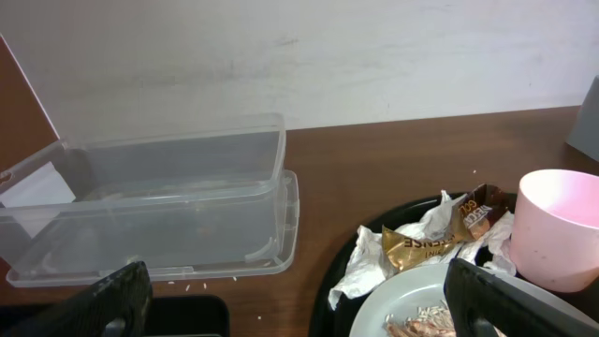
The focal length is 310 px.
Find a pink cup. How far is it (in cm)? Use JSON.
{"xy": [554, 251], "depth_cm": 24.0}
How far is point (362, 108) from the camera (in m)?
0.606
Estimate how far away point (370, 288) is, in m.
0.272
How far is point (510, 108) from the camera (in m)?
0.599
